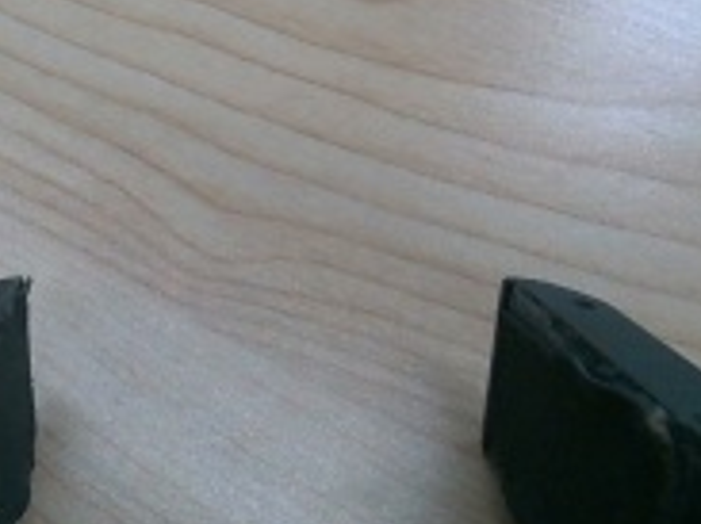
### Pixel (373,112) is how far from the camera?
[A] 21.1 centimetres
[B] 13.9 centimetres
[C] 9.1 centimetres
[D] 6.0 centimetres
[B]

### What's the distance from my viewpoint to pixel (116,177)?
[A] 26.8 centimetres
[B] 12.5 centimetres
[B]

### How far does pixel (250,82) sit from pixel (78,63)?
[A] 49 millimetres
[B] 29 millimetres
[B]

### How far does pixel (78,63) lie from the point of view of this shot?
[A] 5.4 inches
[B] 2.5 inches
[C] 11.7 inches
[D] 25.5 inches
[A]

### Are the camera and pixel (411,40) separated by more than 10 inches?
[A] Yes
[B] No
[B]

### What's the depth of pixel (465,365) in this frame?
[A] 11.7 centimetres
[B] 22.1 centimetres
[A]

